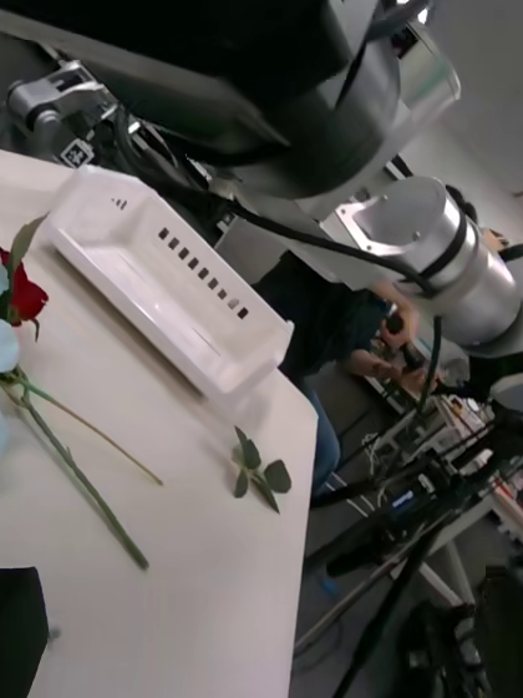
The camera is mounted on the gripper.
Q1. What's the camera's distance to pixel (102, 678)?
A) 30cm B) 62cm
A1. A) 30cm

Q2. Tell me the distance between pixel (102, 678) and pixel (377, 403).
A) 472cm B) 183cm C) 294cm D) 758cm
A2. A) 472cm

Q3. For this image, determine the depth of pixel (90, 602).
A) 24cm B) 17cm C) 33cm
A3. C) 33cm

